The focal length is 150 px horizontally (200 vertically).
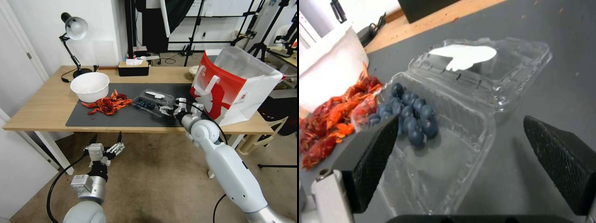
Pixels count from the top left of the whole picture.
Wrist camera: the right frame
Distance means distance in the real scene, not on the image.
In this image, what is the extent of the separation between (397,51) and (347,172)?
38.4cm

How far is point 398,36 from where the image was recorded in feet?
1.61

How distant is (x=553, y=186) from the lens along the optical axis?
0.11 meters

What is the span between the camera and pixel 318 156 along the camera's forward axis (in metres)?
0.26

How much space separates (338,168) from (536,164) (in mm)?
138

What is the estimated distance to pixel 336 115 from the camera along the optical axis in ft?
0.87

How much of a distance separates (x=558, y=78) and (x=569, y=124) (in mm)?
46

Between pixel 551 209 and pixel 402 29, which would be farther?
pixel 402 29

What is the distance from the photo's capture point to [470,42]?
27.5 cm

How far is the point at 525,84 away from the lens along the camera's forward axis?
173 mm

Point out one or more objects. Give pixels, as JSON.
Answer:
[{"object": "white sticker", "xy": [462, 55]}]

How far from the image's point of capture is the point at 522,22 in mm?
240

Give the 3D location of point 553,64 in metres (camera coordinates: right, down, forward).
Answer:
(0.123, -0.041, 0.171)

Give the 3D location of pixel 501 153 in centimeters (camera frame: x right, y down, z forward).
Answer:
(5.2, 2.9, 14.2)

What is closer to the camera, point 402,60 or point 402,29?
point 402,60

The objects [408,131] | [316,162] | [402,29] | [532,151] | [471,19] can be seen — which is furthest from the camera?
[402,29]

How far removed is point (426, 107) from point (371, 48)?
46.4cm

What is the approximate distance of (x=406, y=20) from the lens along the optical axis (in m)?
0.56
